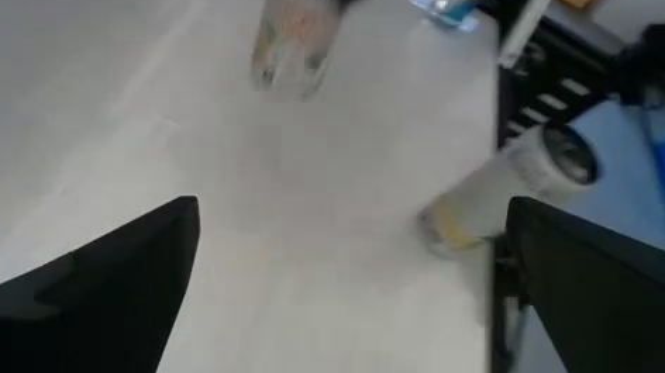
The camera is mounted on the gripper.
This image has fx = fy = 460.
required lateral move for the can @ <544, 168>: Right.
end effector advance needed to reach the can @ <544, 168>: 8 inches.
